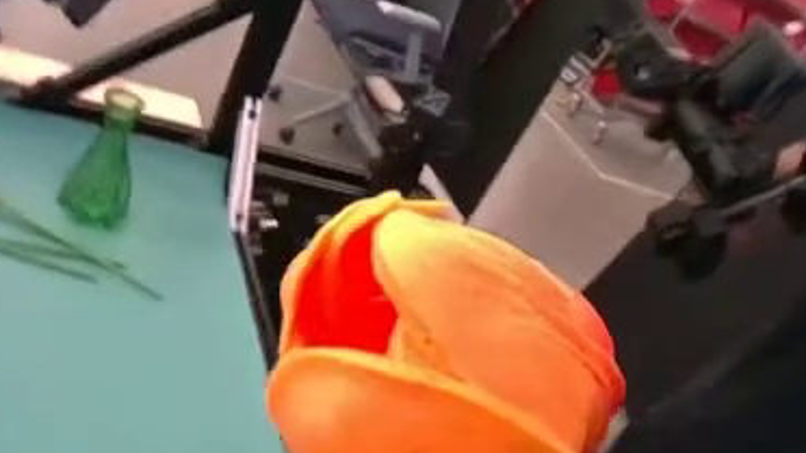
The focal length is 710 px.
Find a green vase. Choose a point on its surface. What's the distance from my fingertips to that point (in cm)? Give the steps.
Where the fingertips would meet: at (435, 404), depth: about 11.0 cm
Green vase: at (102, 161), depth: about 64.6 cm
Forward = object depth - fingertip depth = 64.6 - 11.0 = 53.6 cm
Right of the fingertips: about -25.7 cm
Down from the fingertips: about -13.0 cm
Straight-line distance = sqrt(forward^2 + right^2 + down^2) = sqrt(53.6^2 + (-25.7)^2 + (-13.0)^2) = 60.8 cm
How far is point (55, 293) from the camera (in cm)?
58.4
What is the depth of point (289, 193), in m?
0.888
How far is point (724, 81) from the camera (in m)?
0.647
